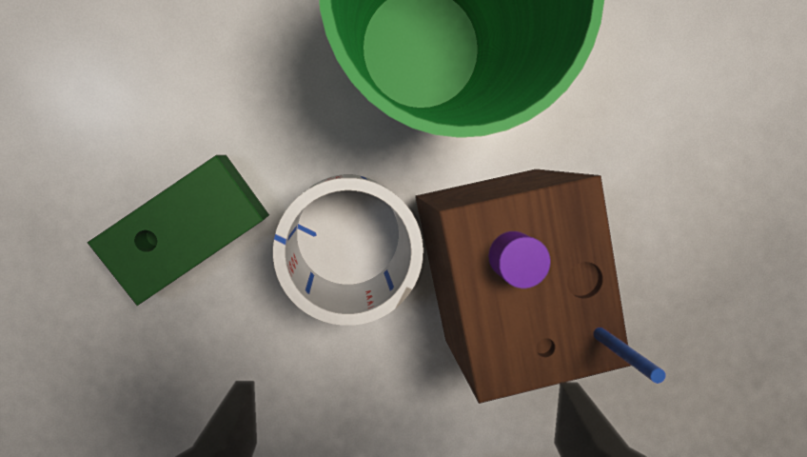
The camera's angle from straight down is 9°.
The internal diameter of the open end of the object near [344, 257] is 1.7 inches.
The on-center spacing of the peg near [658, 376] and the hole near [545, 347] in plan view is 0.8 inches.
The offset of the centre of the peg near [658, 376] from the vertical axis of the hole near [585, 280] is 0.8 inches.
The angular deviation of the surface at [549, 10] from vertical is 7°.
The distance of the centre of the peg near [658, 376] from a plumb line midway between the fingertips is 2.9 inches.
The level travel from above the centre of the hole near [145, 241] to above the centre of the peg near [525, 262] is 5.2 inches.
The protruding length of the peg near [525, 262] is 0.6 inches.
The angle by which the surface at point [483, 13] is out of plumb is 7°.
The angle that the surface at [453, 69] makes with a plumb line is 90°.
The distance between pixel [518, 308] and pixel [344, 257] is 3.3 inches.
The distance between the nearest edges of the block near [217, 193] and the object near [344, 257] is 0.3 inches.
